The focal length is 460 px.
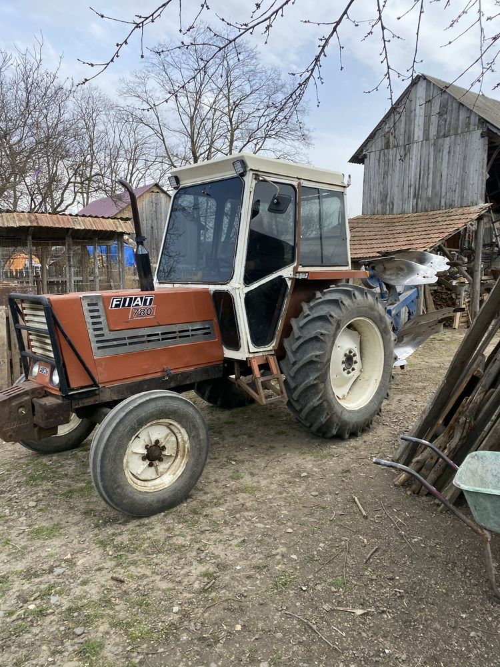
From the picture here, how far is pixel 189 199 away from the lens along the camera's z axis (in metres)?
4.43

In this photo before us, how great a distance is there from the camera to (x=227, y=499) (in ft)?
11.8

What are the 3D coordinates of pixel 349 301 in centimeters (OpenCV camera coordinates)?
(95, -30, 444)

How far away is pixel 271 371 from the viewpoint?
14.3 feet

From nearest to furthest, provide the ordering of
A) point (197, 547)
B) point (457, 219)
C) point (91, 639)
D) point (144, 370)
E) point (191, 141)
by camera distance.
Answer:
1. point (91, 639)
2. point (197, 547)
3. point (144, 370)
4. point (457, 219)
5. point (191, 141)

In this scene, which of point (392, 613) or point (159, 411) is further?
point (159, 411)

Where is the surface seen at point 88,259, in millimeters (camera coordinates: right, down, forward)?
(-5385, -2454, 15438)

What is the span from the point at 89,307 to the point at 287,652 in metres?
2.50

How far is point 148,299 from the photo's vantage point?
12.2ft

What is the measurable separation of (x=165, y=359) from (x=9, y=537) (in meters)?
1.64

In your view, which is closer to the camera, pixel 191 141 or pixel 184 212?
pixel 184 212

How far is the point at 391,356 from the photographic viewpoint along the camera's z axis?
4.99 m

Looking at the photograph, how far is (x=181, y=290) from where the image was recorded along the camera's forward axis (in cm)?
398

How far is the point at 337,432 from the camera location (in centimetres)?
448

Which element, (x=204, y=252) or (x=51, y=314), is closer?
(x=51, y=314)

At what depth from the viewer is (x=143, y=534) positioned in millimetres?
3121

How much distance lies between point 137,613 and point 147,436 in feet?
3.82

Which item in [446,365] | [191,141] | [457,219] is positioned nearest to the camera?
[446,365]

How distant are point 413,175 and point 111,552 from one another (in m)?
12.5

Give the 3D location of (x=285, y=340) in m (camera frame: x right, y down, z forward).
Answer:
(0.33, 0.06, 4.25)

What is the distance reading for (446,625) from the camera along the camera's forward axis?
2.29 m

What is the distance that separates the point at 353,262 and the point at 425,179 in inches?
154

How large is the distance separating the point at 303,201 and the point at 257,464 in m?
2.50
